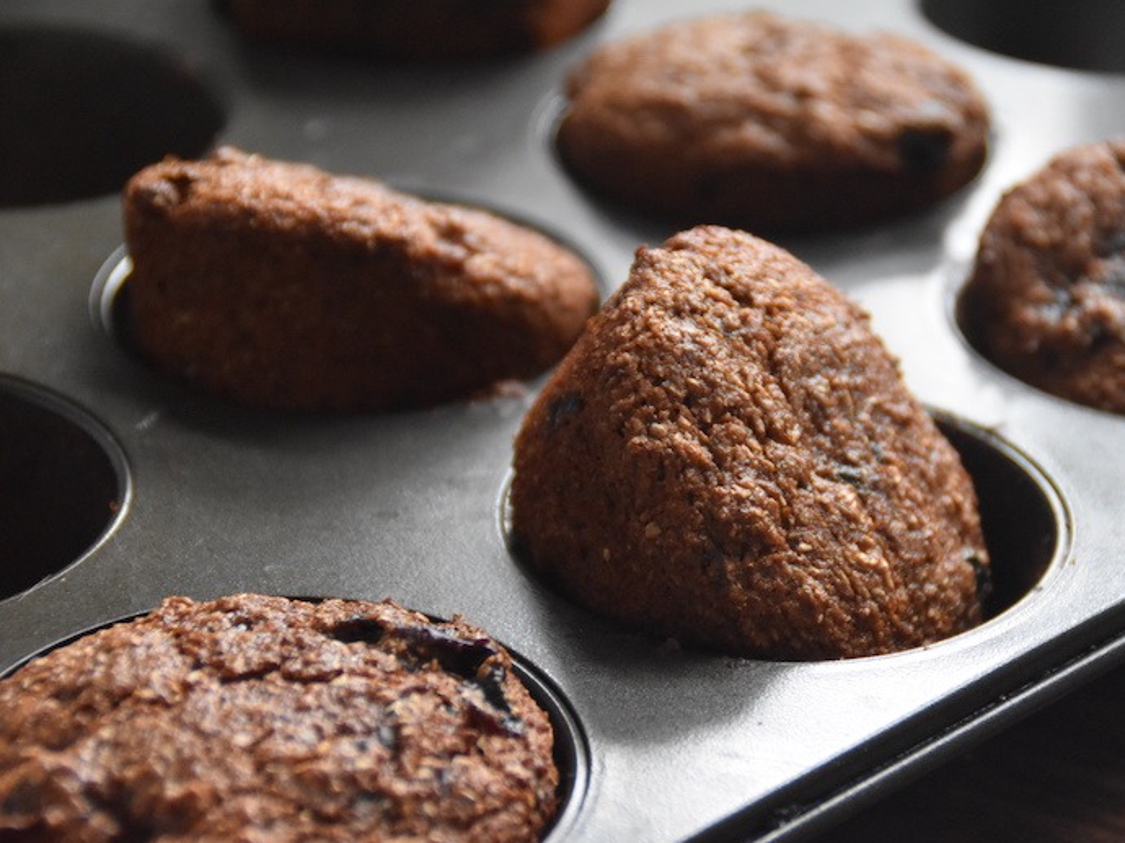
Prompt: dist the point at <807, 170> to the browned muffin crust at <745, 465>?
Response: The segment joining the point at <807, 170> and the browned muffin crust at <745, 465> has a length of 11.7 cm.

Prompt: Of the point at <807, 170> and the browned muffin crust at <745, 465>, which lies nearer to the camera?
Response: Of the point at <807, 170> and the browned muffin crust at <745, 465>, the lower depth value goes to the browned muffin crust at <745, 465>.

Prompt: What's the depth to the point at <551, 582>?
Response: The z-distance from the camera to the point at <551, 582> is 35.9 cm.

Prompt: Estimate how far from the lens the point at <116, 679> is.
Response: From the viewpoint of this photo, the point at <116, 679> is 31.8 cm away.

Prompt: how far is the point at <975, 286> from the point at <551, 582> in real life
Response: Straight-line distance, the point at <551, 582> to the point at <975, 286>: 10.2 cm.

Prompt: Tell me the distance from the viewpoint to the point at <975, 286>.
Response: Measured from the camera, the point at <975, 286> is 42.6 cm away.

